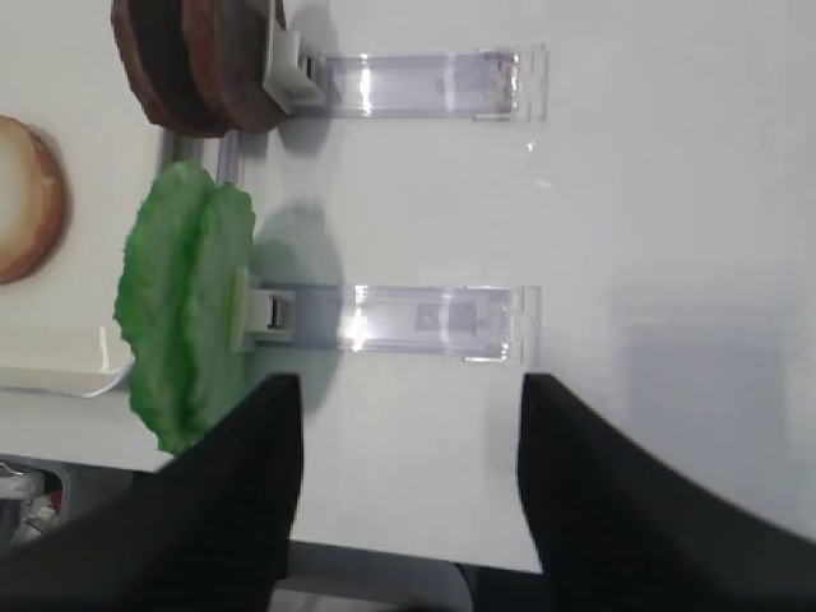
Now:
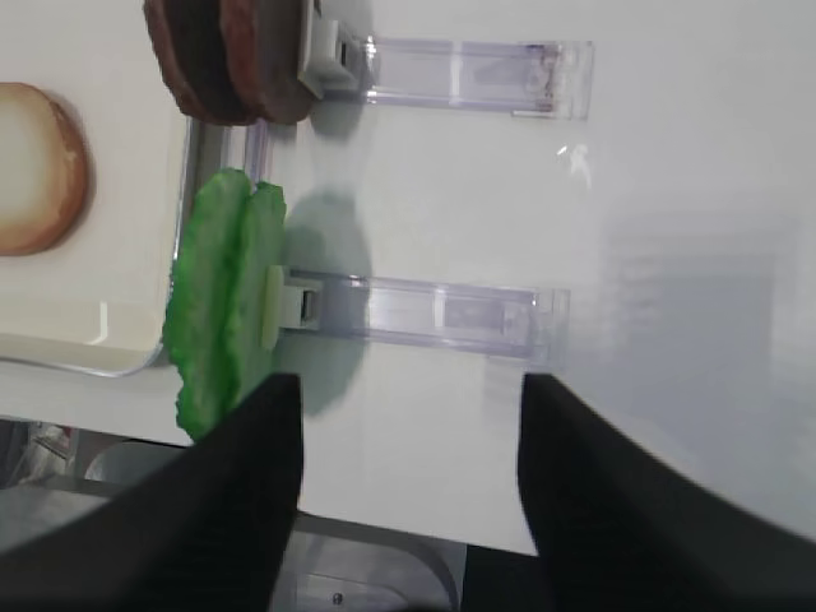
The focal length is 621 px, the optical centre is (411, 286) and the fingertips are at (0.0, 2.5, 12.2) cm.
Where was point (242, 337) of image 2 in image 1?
[203, 327]
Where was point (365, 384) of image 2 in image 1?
[341, 397]
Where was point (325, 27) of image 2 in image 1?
[288, 37]
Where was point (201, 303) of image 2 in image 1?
[156, 283]
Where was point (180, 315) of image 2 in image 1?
[132, 290]
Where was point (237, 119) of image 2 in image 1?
[206, 129]
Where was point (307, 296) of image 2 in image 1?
[277, 303]
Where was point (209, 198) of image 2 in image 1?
[167, 183]
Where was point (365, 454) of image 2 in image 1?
[342, 470]
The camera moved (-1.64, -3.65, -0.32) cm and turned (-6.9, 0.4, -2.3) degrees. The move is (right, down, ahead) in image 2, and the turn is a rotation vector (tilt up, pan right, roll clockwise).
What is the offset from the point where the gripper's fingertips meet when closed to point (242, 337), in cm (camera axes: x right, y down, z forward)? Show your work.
Same point in image 1: (203, 327)
Lens distortion: small
Corrected for the turn = (203, 327) rotated by (6.9, -0.4, 2.3) degrees = (198, 244)
Shift in y = 244 - 337 = -93 px
Pixels from centre = 244 - 286 = -42 px
Depth = (focal length · move down - pixels from centre · move ahead) / shift = (621 · (-3.65) - (-42) · (-0.32)) / (-93) = (-2266.65 - 13.44) / (-93) = -2280.09 / (-93) = 24.5 cm
Right of the camera = (x - centre x) · depth / focal length = (242 - 411) · 24.5 / 621 = -6.7 cm
Down from the camera = (y - centre y) · depth / focal length = (337 - 286) · 24.5 / 621 = 2.0 cm
From the fingertips = (right, down, depth) - fingertips = (-6.7, 2.0, 24.5) - (0.0, 2.5, 12.2) = (-6.7, -0.5, 12.3) cm
Between the fingers? no
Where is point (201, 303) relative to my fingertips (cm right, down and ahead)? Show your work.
Same point in image 1: (156, 283)
Lens distortion: small
Corrected for the turn = (156, 283) rotated by (6.9, -0.4, 2.3) degrees = (150, 197)
Shift in y = 197 - 303 = -106 px
Pixels from centre = 197 - 286 = -89 px
Depth = (focal length · move down - pixels from centre · move ahead) / shift = (621 · (-3.65) - (-89) · (-0.32)) / (-106) = (-2266.65 - 28.48) / (-106) = -2295.13 / (-106) = 21.7 cm
Right of the camera = (x - centre x) · depth / focal length = (201 - 411) · 21.7 / 621 = -7.3 cm
Down from the camera = (y - centre y) · depth / focal length = (303 - 286) · 21.7 / 621 = 0.6 cm
From the fingertips = (right, down, depth) - fingertips = (-7.3, 0.6, 21.7) - (0.0, 2.5, 12.2) = (-7.3, -1.9, 9.5) cm
Between the fingers? no
